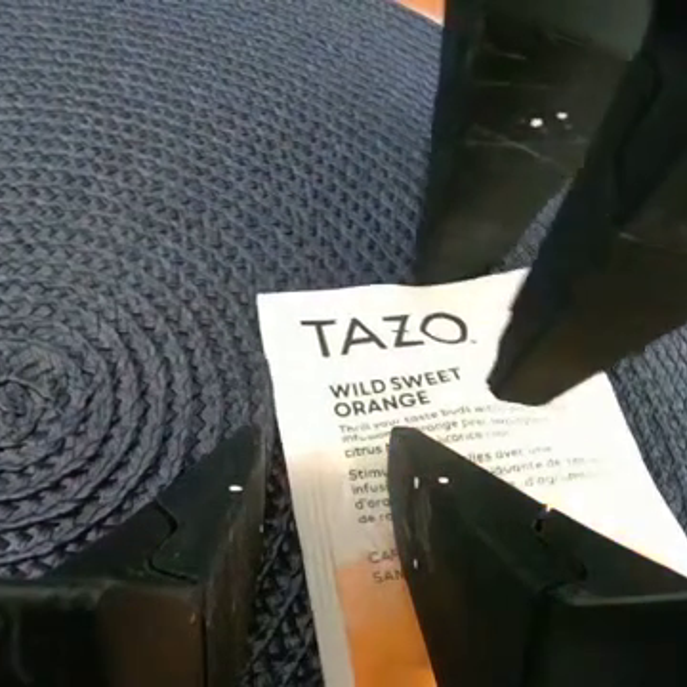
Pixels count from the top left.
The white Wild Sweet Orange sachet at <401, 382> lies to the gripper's right.
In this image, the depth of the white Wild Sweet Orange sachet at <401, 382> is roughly 12.2 centimeters.
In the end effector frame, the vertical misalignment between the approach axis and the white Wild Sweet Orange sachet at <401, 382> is 0.8 centimeters up.
